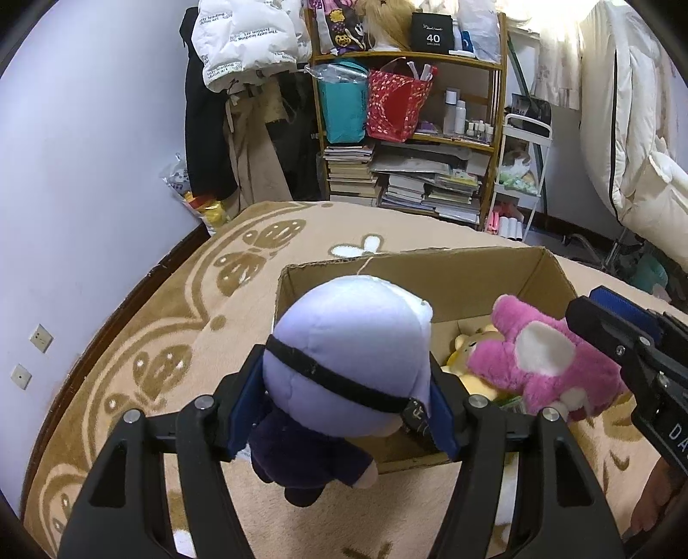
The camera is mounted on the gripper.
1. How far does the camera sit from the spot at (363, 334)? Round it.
Approximately 8 centimeters.
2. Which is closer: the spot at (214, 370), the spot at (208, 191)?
The spot at (214, 370).
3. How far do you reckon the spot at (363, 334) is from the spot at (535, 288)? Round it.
Approximately 23 centimeters.
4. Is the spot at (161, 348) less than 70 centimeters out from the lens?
Yes.
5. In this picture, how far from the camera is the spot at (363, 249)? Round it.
Approximately 39 centimeters.
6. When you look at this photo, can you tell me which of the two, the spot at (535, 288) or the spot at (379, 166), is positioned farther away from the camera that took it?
The spot at (379, 166).
